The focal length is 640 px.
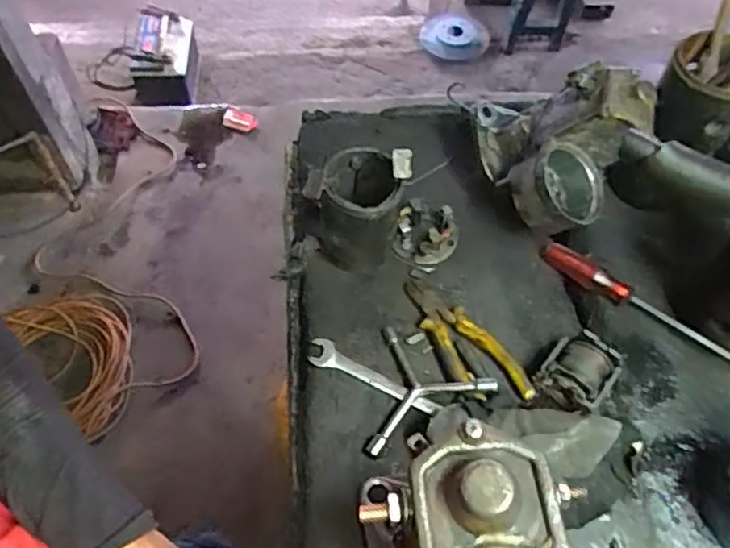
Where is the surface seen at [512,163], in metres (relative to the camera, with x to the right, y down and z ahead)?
(0.150, -0.113, 0.653)

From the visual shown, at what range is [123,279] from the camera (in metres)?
1.65

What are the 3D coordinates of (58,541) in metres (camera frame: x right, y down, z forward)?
(-0.181, 0.158, 0.379)

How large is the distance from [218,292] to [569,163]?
1124mm

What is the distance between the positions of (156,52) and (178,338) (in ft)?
3.81

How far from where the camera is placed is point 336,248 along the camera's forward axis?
643mm

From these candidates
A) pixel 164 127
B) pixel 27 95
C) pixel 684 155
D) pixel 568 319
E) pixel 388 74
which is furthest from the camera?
pixel 388 74

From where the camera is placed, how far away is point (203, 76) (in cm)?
242.1

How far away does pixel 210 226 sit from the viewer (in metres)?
1.75

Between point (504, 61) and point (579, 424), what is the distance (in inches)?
87.71

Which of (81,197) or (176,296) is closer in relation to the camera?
(176,296)

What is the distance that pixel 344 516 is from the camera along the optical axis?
536 mm

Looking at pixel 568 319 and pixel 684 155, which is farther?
pixel 568 319

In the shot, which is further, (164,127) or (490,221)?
(164,127)

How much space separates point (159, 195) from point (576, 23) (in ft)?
6.13

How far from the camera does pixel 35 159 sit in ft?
5.34

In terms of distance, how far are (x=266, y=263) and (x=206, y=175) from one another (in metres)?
0.39

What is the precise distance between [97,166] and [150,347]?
0.63 metres

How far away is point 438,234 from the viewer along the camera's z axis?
662 mm

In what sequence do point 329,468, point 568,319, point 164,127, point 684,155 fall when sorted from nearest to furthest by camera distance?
point 684,155, point 329,468, point 568,319, point 164,127

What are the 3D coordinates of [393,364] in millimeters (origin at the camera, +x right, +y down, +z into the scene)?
(27, 87, 616)

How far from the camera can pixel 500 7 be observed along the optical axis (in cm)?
267.6

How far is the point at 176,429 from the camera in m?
1.47
